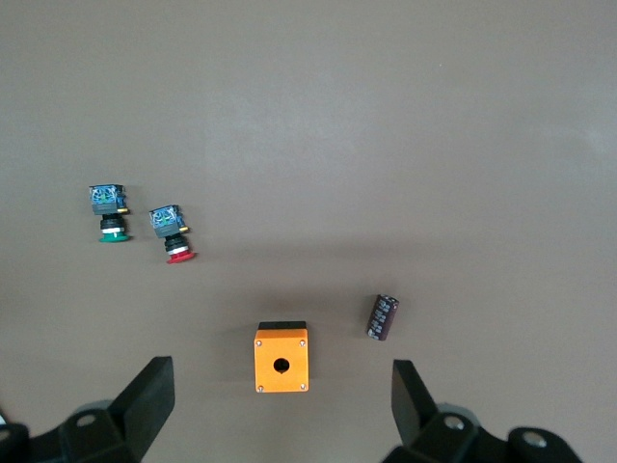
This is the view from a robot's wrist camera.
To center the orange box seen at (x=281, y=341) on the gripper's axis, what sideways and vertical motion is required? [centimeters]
2.5 left / 12.6 down

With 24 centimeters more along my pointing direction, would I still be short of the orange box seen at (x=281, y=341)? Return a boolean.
true

